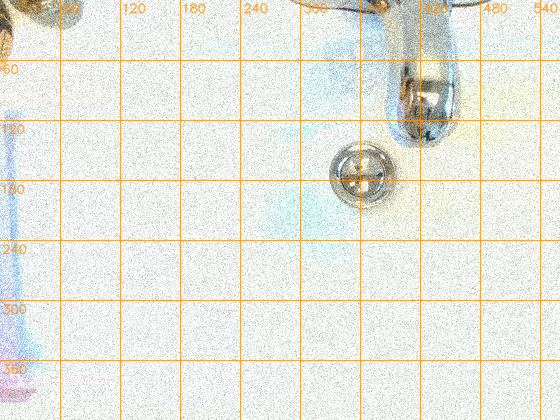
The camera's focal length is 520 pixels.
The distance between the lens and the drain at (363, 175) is 489 millimetres.
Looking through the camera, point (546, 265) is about 481 millimetres away.
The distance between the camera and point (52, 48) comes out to 523 millimetres.
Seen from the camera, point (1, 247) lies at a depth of 509 millimetres.
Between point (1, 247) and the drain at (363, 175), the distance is 354 millimetres.
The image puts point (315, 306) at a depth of 487 millimetres.
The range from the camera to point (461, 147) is 492 millimetres.
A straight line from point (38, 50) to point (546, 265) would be 526 millimetres long.
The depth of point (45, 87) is 520 millimetres.
